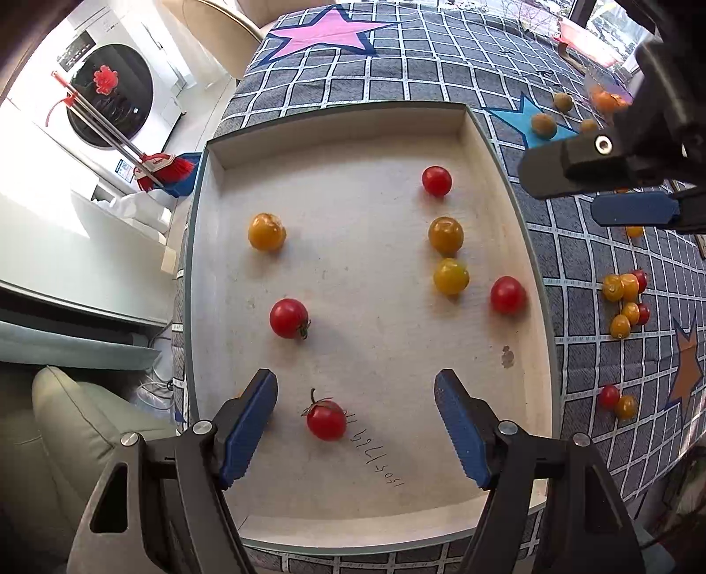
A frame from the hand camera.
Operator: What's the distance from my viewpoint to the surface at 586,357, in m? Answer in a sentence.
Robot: The depth is 0.151 m.
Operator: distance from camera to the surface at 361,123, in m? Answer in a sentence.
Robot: It's 0.179 m away.
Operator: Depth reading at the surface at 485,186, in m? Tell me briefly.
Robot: Around 0.172 m.
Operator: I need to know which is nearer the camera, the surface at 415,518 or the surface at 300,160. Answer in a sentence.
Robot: The surface at 415,518 is nearer.
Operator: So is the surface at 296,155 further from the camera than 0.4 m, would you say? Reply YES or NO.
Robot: NO
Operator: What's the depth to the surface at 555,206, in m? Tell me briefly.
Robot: About 0.175 m.
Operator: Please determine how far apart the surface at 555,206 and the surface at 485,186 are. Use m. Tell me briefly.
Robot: Looks like 0.073 m.
